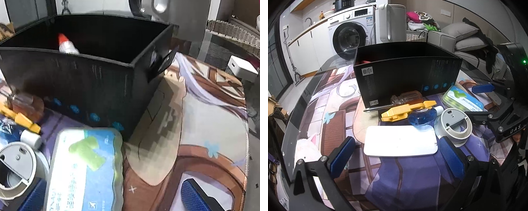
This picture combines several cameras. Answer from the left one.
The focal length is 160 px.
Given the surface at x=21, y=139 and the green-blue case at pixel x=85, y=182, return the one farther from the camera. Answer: That's the surface at x=21, y=139.
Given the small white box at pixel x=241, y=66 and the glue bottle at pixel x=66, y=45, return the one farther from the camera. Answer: That's the small white box.
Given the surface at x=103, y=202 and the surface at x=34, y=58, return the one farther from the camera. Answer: That's the surface at x=34, y=58.
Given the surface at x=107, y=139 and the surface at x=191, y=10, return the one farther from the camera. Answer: That's the surface at x=191, y=10.
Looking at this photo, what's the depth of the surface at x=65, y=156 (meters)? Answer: It's about 0.103m away.
